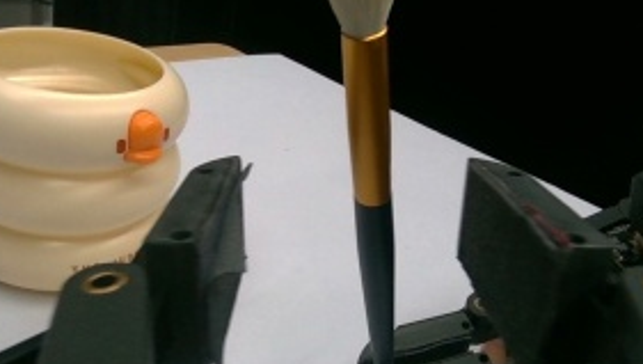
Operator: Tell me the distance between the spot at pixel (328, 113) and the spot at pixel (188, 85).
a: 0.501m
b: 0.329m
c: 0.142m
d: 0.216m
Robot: c
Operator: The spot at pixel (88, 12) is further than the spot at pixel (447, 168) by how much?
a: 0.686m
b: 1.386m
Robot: b
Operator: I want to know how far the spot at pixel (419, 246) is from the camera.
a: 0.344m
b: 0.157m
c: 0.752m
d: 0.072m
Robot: a
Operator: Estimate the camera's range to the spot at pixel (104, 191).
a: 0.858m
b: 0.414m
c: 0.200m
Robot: c
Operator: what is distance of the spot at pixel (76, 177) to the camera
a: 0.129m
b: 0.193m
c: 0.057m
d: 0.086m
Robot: b
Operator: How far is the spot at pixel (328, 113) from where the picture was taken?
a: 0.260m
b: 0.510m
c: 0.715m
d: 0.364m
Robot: b
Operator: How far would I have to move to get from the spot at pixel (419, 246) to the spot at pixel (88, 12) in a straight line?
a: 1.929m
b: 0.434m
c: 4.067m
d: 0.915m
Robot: a
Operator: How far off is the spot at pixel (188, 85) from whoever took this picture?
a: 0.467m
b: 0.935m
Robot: a
